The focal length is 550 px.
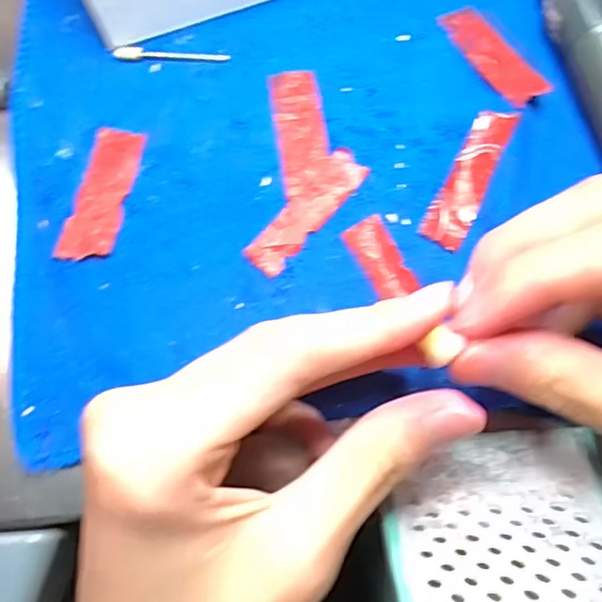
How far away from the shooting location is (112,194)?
8.74 inches

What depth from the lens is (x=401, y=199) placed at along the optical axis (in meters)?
0.219

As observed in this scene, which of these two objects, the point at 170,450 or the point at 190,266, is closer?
the point at 170,450

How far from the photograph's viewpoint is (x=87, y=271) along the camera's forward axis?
0.213 m

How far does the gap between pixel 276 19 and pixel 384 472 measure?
201 mm

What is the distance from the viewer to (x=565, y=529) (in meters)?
0.170

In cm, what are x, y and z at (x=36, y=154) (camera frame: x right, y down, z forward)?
(-10.8, -6.0, 22.4)

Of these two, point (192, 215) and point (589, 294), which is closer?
point (589, 294)

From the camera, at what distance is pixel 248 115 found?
23.2 centimetres

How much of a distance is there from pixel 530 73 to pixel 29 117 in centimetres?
20.6

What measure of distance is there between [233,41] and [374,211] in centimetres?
10.2

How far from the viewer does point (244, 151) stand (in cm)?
22.8

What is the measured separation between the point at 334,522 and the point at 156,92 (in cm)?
18.9

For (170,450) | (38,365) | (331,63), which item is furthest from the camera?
(331,63)

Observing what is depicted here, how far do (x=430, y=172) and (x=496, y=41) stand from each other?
0.218 feet

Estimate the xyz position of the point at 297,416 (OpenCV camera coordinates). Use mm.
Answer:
(-1, 40, 190)

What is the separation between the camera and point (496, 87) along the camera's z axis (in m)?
0.226

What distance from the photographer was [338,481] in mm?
146

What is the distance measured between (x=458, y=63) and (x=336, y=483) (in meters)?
0.182

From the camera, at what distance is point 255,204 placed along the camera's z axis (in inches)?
8.70

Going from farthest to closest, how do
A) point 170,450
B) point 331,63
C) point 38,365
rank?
point 331,63
point 38,365
point 170,450

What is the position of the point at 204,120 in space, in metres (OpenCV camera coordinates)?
(-0.041, -0.076, 0.233)

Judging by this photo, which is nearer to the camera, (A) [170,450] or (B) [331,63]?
(A) [170,450]
